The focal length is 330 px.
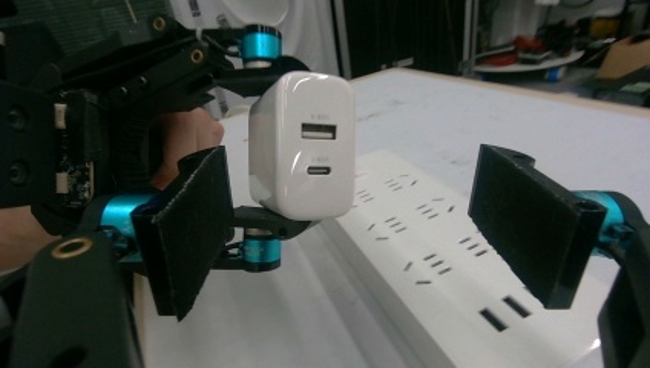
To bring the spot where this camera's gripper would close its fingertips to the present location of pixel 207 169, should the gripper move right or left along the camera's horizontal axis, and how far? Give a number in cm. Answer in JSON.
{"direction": "left", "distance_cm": 4.1}

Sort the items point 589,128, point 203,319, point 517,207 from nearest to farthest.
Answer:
point 517,207
point 203,319
point 589,128

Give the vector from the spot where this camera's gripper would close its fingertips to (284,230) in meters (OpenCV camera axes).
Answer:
(-0.024, 0.011, 0.009)

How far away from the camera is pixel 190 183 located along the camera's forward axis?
8.1 cm

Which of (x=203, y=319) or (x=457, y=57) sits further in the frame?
(x=457, y=57)

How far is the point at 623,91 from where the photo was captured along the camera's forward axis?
1.228 meters

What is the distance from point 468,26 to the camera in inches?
94.13

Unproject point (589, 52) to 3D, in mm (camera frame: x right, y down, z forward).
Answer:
(2087, -1028, 2608)

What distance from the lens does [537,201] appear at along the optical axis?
0.081 meters

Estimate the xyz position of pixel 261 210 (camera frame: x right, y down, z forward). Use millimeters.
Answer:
(-24, 10, 126)

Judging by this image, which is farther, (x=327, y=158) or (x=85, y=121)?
(x=85, y=121)

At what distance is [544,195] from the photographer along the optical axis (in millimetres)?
78

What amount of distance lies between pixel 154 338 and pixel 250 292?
6.3 cm

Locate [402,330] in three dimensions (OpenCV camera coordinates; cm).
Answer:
(4.2, 7.9, 17.8)

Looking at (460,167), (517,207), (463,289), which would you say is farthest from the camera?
(460,167)

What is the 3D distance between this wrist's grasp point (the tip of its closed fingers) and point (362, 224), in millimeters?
114

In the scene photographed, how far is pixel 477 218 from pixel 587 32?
3.473 metres

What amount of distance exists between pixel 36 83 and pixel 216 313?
15.6 centimetres

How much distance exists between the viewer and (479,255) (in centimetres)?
18.3

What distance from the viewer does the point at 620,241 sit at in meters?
0.073

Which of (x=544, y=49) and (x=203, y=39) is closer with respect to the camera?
(x=203, y=39)

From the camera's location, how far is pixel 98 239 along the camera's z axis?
0.211ft

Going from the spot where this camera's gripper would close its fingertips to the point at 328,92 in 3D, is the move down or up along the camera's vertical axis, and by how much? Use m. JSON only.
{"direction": "up", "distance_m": 0.035}

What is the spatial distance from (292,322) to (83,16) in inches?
89.10

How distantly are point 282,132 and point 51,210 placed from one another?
109 mm

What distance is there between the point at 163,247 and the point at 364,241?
15.4cm

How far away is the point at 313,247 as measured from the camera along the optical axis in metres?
0.255
